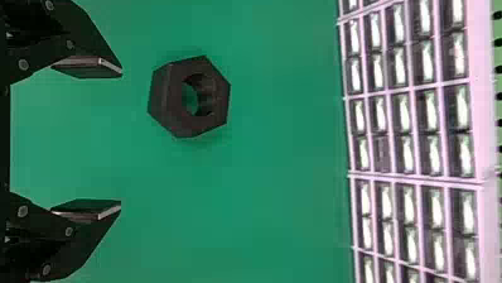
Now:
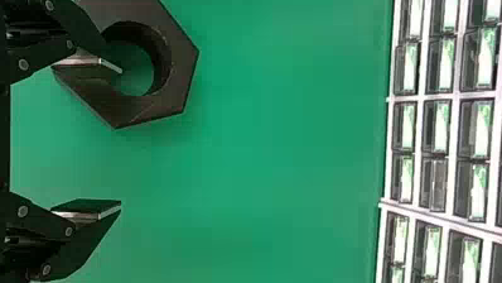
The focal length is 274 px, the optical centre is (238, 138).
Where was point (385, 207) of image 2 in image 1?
[352, 176]
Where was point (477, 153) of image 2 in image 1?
[404, 129]
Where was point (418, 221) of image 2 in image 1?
[375, 181]
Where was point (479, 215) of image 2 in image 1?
[411, 169]
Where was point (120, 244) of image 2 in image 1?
[190, 213]
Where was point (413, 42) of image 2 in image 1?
[355, 57]
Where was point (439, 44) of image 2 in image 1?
[372, 58]
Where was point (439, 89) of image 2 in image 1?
[376, 88]
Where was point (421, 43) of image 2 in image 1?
[361, 57]
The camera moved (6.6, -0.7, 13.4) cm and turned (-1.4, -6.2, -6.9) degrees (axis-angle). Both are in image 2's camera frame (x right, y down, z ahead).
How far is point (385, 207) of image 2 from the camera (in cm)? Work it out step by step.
Same point in image 1: (352, 176)
Lens distortion: small
Corrected for the turn = (352, 176) rotated by (1.4, 6.2, 6.9) degrees = (383, 187)
Shift in y = 187 − 207 = -20 px
Pixels from centre = 187 − 138 = 49 px
Depth = (focal length × move down − pixels from centre × move ahead) ÷ shift = (274 × (-0.7) − 49 × 13.4) ÷ (-20) = (-191.8 − 656.6) ÷ (-20) = -848.4 ÷ (-20) = 42.4 cm
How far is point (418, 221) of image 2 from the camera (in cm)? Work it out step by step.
Same point in image 1: (375, 181)
Lens distortion: small
Corrected for the turn = (375, 181) rotated by (1.4, 6.2, 6.9) degrees = (407, 196)
Shift in y = 196 − 221 = -25 px
Pixels from centre = 196 − 138 = 58 px
Depth = (focal length × move down − pixels from centre × move ahead) ÷ shift = (274 × (-0.7) − 58 × 13.4) ÷ (-25) = (-191.8 − 777.2) ÷ (-25) = -969 ÷ (-25) = 38.8 cm
